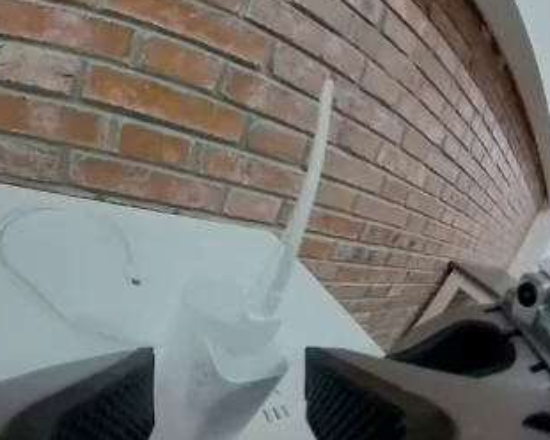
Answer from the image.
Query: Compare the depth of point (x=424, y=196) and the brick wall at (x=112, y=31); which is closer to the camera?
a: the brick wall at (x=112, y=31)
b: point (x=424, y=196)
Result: a
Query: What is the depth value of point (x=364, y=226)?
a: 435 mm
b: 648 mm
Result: b
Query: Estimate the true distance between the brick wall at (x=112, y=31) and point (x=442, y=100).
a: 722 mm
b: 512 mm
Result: a
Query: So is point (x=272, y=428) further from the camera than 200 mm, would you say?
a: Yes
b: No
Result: b
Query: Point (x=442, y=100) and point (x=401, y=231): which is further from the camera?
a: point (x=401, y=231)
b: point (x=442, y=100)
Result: a
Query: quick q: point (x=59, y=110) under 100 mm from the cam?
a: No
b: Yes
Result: a
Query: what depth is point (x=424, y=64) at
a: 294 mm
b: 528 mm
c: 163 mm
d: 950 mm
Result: b
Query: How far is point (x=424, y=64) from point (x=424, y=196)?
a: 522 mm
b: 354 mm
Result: b
